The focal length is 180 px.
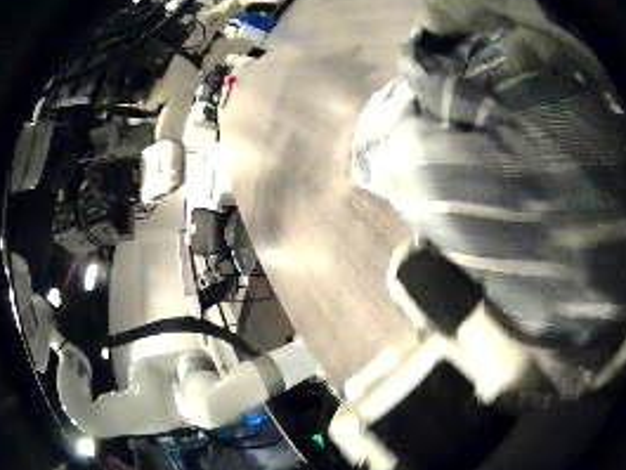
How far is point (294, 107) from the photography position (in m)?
0.30

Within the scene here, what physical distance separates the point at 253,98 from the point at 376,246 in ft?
1.91

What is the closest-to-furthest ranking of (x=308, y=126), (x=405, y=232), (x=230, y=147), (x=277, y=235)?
(x=405, y=232) < (x=308, y=126) < (x=277, y=235) < (x=230, y=147)

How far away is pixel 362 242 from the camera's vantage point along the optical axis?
0.650ft

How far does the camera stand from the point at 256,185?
1.358ft

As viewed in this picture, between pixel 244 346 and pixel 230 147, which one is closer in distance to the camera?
pixel 244 346

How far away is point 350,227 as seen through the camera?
21.0 centimetres

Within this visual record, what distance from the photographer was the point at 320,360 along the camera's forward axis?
262mm

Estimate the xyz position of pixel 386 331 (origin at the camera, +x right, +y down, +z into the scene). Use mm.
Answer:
(81, 109, 175)

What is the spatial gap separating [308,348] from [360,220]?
244 mm

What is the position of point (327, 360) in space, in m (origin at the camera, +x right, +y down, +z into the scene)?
(0.020, 0.202, 0.250)

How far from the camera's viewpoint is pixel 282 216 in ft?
1.07

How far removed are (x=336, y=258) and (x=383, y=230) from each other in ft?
0.25

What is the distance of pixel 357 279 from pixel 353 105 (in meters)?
0.22

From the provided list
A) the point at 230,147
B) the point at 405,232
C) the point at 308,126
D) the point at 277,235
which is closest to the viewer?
the point at 405,232

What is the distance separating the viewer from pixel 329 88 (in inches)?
8.95

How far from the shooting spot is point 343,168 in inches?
8.47

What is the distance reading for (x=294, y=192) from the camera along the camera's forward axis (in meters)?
0.30

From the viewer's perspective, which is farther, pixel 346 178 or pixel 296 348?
pixel 296 348

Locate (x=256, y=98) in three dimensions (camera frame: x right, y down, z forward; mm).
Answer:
(-176, -411, 446)

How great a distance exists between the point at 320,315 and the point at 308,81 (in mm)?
404

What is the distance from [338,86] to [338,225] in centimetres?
20.6

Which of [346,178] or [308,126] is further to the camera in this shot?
[308,126]
